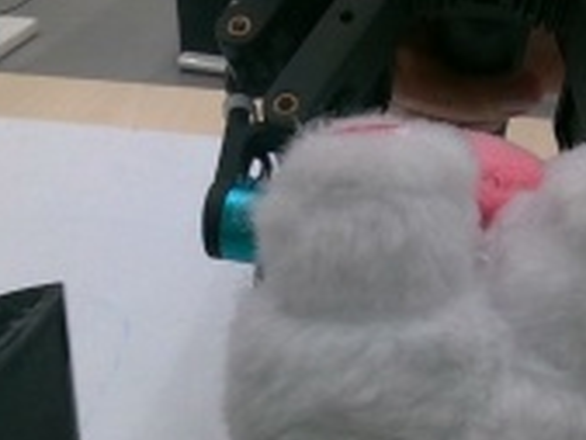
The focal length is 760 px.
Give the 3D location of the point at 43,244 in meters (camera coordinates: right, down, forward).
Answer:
(-0.150, 0.015, 0.455)

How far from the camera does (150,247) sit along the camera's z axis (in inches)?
17.77

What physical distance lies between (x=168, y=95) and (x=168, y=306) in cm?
30.4

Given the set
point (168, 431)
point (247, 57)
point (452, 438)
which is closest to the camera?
point (452, 438)

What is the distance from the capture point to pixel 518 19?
16.9 centimetres

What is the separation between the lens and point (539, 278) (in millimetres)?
56

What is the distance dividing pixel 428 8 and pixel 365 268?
0.123 m

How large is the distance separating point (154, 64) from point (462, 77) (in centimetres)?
220.0

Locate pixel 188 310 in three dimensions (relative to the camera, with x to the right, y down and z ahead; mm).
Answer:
(-56, 49, 406)

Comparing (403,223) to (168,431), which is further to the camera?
(168,431)

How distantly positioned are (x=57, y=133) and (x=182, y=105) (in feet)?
0.383

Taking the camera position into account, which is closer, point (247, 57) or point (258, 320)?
point (258, 320)

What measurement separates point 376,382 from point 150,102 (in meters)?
0.624

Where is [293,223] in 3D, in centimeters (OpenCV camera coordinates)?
(0.0, 0.0, 5.9)

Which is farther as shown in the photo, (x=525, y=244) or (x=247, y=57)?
(x=247, y=57)

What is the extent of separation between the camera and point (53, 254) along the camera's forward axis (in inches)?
17.56

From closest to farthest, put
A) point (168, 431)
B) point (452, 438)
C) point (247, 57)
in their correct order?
point (452, 438) → point (247, 57) → point (168, 431)

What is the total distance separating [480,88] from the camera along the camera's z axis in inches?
7.96

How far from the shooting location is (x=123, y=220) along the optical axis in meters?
0.476

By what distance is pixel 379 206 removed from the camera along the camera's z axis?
0.057 m

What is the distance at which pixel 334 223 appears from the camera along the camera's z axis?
5.7 cm

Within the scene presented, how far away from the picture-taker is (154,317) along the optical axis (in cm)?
40.1

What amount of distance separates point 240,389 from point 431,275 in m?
0.018
